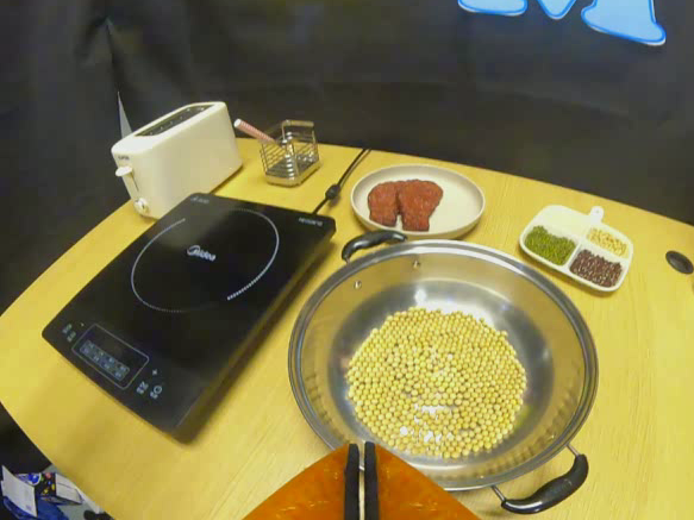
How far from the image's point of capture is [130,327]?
1.192ft

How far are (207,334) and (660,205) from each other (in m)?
0.766

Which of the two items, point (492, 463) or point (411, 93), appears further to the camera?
point (411, 93)

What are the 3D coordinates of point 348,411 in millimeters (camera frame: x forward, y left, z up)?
(320, 0, -155)

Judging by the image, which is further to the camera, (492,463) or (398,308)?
(398,308)

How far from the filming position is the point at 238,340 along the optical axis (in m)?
0.347

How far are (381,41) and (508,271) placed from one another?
0.513 meters

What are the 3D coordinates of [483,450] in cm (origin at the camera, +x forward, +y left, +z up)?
(27.7, -11.8, -18.6)

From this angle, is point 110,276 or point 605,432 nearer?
point 605,432

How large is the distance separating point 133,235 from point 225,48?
50.3 centimetres

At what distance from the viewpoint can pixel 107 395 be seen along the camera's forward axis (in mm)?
350

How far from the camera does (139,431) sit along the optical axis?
1.036 feet

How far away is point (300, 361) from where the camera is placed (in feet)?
0.996

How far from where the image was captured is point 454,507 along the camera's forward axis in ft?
0.279

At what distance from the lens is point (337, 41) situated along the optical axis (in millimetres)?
606

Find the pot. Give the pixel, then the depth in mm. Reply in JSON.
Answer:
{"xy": [442, 367], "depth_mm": 350}

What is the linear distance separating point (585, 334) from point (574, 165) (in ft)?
1.447

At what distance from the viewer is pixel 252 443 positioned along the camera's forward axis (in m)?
0.307
